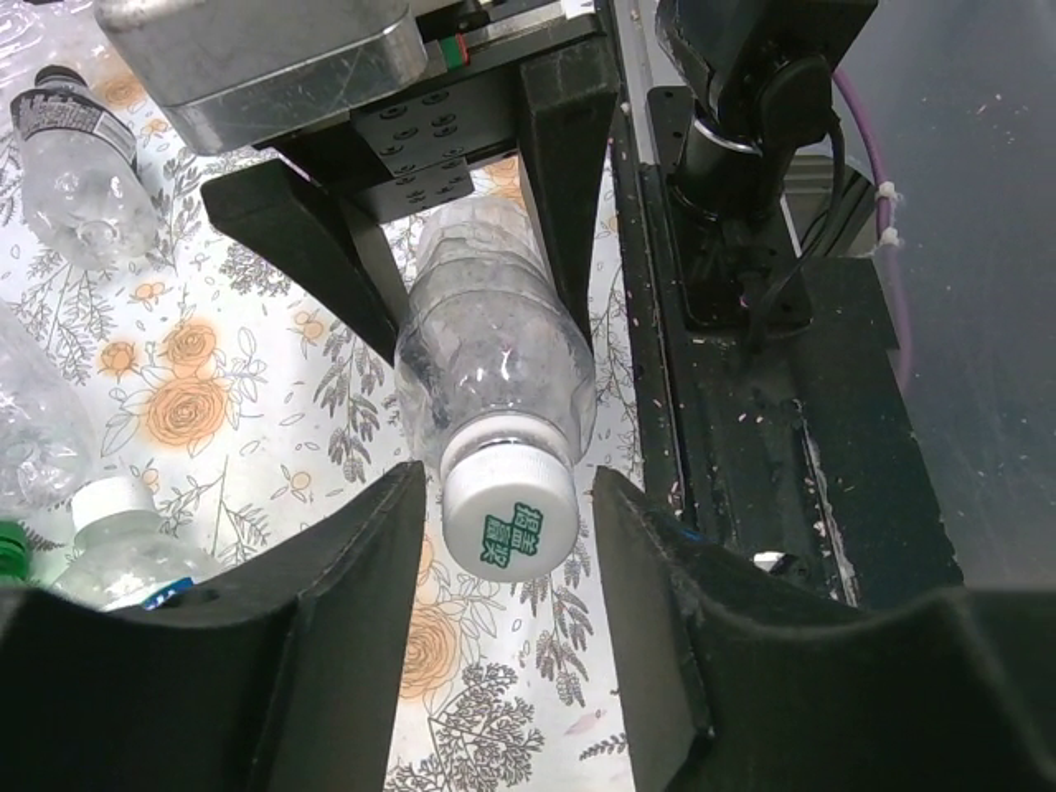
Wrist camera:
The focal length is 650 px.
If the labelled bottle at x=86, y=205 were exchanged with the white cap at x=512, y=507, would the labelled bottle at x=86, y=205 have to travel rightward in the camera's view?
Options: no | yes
yes
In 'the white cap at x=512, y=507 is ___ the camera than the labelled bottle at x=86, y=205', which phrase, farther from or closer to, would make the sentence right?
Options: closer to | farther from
closer to
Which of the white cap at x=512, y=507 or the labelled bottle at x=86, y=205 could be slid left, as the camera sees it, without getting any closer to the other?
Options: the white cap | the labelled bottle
the labelled bottle
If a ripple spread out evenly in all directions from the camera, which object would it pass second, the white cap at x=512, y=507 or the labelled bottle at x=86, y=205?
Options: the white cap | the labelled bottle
the labelled bottle
